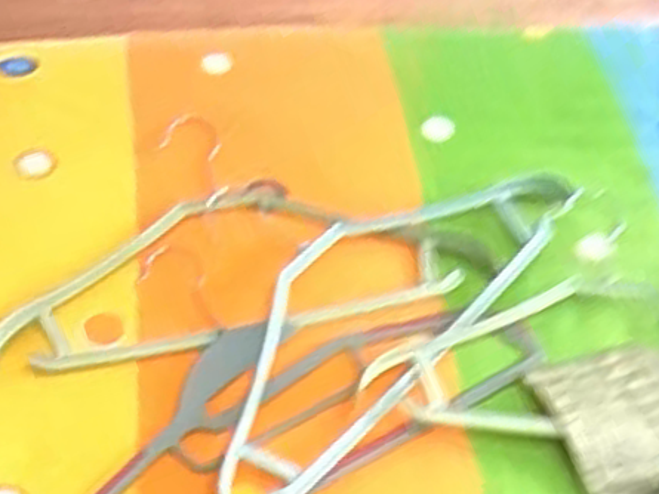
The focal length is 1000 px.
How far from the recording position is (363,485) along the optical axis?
686 mm

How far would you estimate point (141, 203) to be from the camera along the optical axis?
845 mm

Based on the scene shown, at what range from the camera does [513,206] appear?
837mm

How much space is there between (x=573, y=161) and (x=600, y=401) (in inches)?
9.09

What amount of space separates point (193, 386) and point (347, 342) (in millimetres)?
122

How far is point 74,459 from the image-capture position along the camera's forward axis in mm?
680

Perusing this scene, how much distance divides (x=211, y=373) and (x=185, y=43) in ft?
1.128

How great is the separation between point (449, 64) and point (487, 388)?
321 millimetres

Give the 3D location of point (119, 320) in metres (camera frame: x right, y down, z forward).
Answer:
(-0.160, 0.056, 0.747)

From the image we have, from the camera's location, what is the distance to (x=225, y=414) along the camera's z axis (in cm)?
70.2

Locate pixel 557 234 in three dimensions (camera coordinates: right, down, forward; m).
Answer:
(0.182, -0.010, 0.826)

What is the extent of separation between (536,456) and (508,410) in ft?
0.124

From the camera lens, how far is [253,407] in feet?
2.289

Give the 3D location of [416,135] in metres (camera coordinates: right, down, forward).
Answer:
(0.075, -0.097, 0.890)

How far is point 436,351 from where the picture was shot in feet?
2.448

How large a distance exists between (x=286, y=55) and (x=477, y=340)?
302 millimetres

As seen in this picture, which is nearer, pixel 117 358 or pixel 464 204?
pixel 117 358

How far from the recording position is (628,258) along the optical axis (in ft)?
2.680

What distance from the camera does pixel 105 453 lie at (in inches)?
26.92
